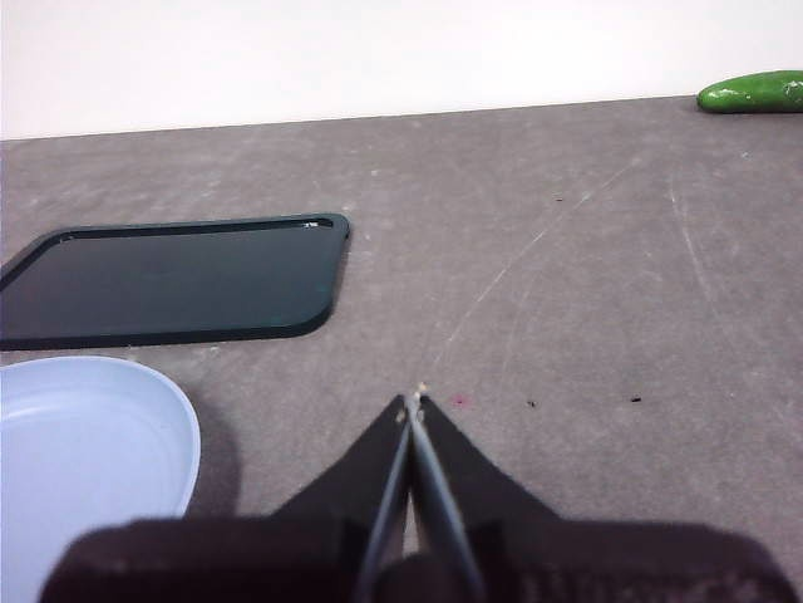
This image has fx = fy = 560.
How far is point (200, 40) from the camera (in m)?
0.693
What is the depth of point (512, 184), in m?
0.527
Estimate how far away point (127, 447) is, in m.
0.292
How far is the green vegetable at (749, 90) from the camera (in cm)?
61.7
